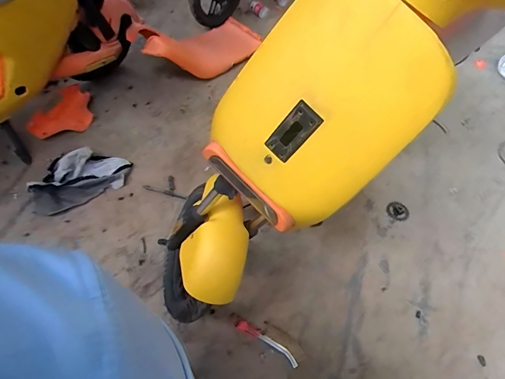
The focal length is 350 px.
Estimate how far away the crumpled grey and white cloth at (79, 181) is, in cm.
126.6
